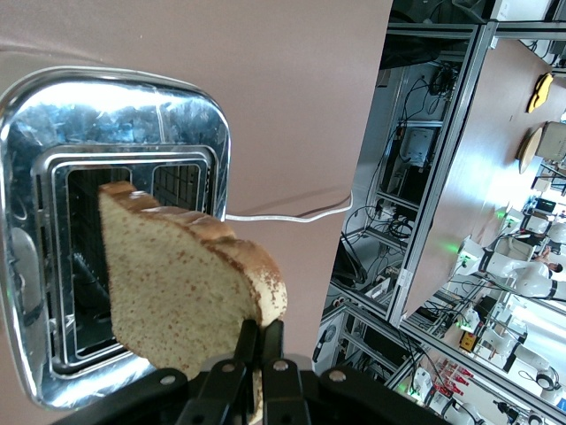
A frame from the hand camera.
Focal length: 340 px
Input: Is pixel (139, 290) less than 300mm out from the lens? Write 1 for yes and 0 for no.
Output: 1
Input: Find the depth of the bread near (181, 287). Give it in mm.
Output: approx. 177mm
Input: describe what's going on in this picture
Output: a black gripper is holding a slice of bread over a shiny metal toaster on a table, with white robot arms and metal frames in the background.
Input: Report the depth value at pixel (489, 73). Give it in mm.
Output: approx. 1144mm
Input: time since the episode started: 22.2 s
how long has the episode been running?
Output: 22.2 s
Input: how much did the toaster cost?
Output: i can't tell its price from a photo.
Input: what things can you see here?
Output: a slice of bread, a shiny toaster, a black gripper, a white cord, metal frames and some white robot arms.
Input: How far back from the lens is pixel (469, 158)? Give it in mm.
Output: approx. 1327mm
